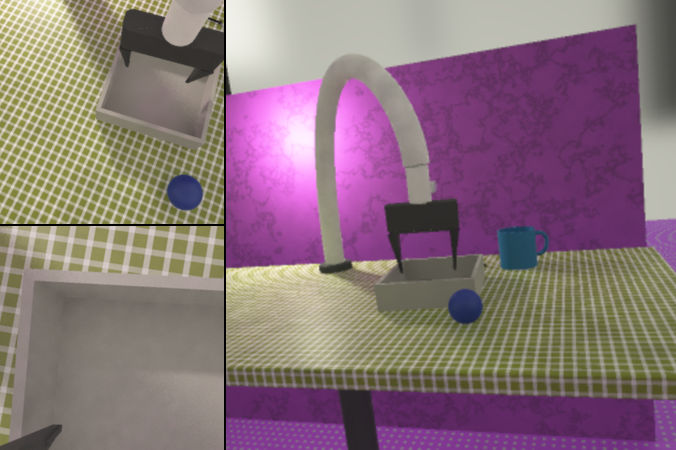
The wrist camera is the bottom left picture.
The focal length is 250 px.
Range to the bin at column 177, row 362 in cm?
19.1 centimeters
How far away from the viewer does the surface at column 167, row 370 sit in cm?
19.2 centimeters
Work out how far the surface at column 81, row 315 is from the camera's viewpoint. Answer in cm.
20.6 centimeters
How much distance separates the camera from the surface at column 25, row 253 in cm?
22.0 centimeters
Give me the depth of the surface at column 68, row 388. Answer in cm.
20.5 centimeters
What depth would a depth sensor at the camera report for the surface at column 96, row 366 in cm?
20.2 centimeters
